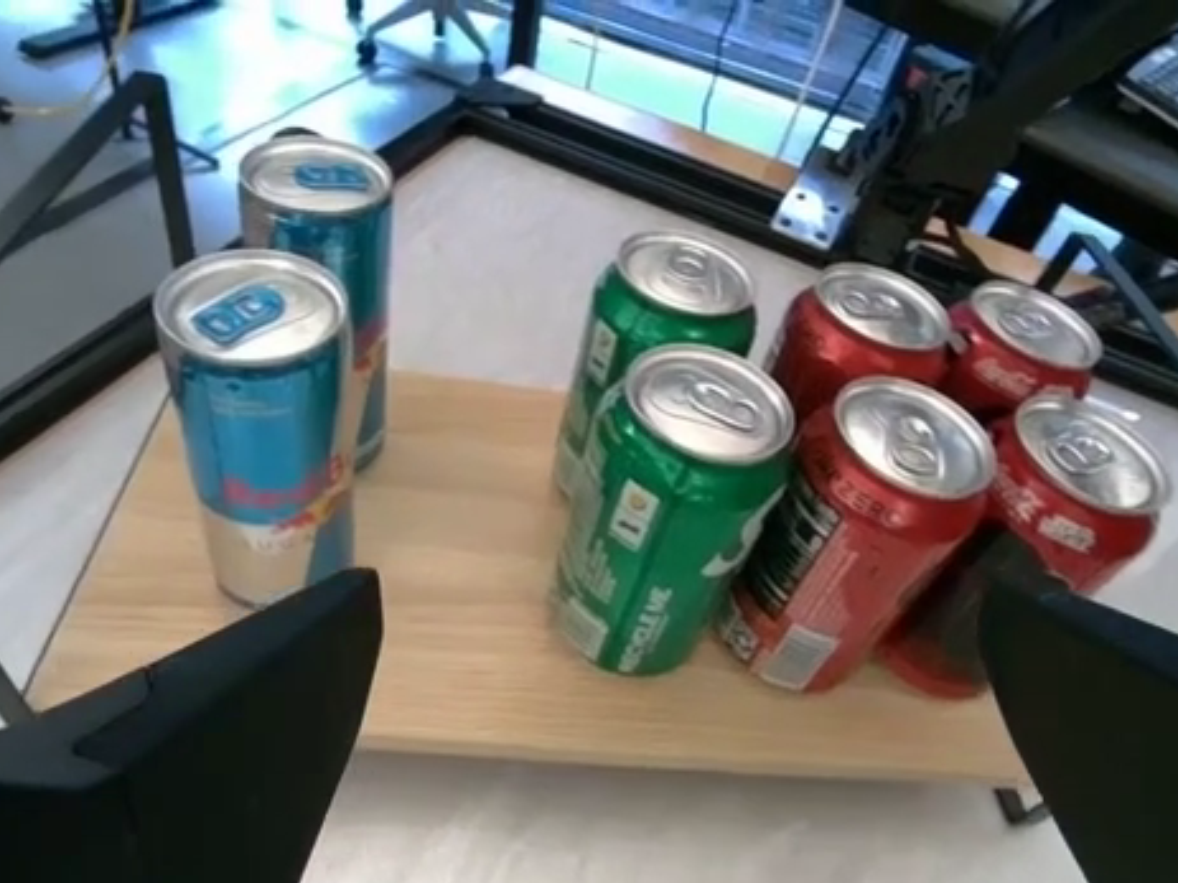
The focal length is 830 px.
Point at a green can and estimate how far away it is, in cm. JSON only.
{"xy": [685, 459], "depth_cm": 24.4}
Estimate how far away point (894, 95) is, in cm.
62.7
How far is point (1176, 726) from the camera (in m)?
0.073
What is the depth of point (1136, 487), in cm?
27.0
